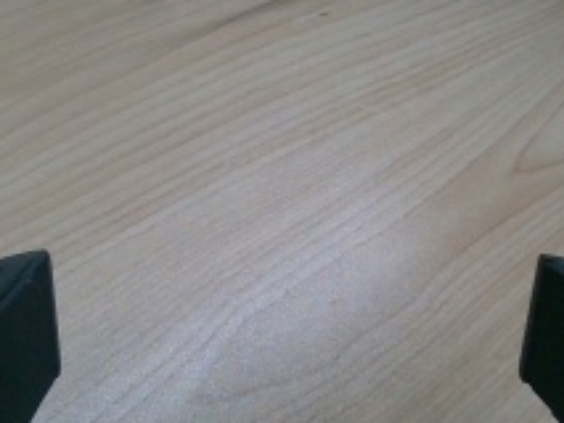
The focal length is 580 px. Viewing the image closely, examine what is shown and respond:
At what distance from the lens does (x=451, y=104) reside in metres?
0.218

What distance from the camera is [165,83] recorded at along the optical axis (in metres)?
0.211

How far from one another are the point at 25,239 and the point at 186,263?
0.047 metres

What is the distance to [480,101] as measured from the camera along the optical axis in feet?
0.722

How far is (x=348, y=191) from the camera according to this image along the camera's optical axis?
0.183 meters

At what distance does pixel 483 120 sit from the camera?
0.699 ft

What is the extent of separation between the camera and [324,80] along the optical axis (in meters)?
0.220

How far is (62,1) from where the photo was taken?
24.1 cm

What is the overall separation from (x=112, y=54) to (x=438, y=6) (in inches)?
5.64

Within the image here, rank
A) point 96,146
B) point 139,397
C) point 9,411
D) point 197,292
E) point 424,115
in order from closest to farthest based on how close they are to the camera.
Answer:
point 9,411 → point 139,397 → point 197,292 → point 96,146 → point 424,115

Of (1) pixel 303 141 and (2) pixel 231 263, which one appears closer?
(2) pixel 231 263

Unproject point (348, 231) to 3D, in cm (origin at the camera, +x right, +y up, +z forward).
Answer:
(1.9, -0.6, 17.2)

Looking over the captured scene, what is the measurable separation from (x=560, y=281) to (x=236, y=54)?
166 millimetres

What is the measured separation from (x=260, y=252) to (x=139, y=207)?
3.9 cm

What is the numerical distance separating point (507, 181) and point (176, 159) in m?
0.107

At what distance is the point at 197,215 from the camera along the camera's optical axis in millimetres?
170

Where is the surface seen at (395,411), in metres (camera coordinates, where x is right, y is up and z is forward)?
(0.027, -0.047, 0.136)

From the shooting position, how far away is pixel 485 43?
24.7cm

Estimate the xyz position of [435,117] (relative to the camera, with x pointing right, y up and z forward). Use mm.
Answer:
(54, 33, 211)

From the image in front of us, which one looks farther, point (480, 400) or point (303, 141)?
point (303, 141)

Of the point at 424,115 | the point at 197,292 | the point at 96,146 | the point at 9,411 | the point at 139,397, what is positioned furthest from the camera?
the point at 424,115

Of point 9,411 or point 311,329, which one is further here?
point 311,329

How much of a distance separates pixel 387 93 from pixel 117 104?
3.85 inches
